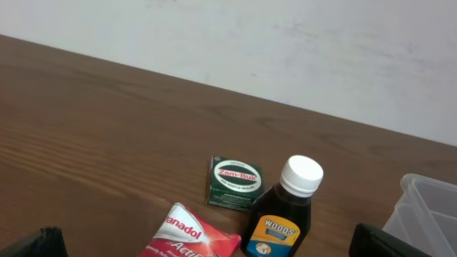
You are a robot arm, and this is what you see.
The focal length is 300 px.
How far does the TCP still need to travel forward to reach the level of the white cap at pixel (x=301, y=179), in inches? 4.8 inches
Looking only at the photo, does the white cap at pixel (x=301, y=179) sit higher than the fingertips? Yes
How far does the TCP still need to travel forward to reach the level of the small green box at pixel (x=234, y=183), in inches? 8.2 inches
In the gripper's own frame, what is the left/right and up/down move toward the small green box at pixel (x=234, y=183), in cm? Right: 3.8 centimetres; down: 12.5 centimetres
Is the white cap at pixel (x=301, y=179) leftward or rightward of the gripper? Right
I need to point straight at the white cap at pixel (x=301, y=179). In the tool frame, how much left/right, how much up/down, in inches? Right: 3.0 inches; down: 2.4 inches
